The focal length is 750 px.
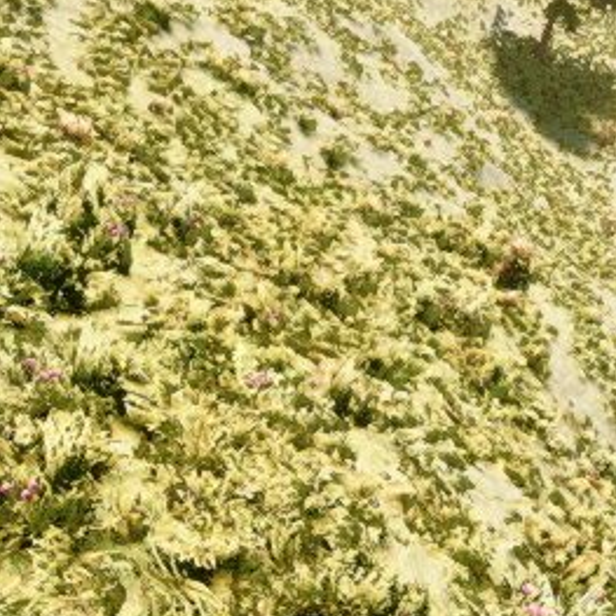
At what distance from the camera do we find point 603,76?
97.0 ft

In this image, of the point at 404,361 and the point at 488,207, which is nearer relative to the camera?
the point at 404,361

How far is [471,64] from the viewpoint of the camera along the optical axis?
26.7m

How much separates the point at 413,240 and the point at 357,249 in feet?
5.02

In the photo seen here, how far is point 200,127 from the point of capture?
10275 mm

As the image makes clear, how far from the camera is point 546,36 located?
95.0 ft

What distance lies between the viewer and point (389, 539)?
13.1 ft

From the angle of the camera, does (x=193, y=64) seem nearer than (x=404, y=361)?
No

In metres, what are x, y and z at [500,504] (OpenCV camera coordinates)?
(1.52, 1.54, 5.72)

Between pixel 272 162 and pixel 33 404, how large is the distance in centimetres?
760

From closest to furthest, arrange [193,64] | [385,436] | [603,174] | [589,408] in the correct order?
[385,436] → [589,408] → [193,64] → [603,174]

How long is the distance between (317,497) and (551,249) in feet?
40.3

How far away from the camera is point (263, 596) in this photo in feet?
9.65

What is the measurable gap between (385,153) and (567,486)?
717 cm

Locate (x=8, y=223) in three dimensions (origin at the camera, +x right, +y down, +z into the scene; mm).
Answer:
(-2110, -595, 5575)

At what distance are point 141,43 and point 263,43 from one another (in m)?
3.09

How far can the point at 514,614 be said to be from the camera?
158 inches

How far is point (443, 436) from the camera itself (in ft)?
19.1

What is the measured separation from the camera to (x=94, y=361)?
3624 mm

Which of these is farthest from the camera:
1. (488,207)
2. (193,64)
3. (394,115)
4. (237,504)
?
(394,115)

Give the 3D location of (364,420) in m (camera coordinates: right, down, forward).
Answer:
(0.44, 0.84, 5.55)

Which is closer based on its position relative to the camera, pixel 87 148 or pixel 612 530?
pixel 612 530

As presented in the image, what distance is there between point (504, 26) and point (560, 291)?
843 inches
